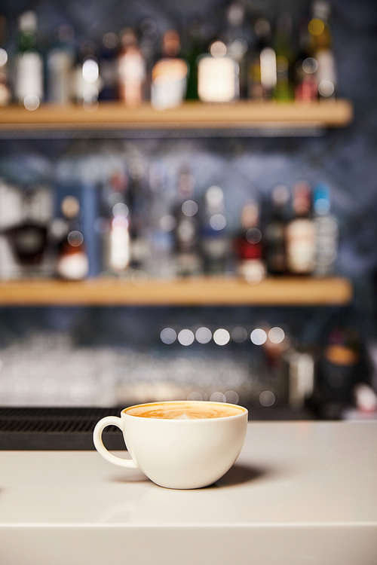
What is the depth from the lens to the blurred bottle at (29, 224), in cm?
198.2
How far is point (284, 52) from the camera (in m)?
2.068
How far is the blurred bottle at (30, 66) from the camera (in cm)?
195.4
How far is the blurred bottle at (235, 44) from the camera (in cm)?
207.2
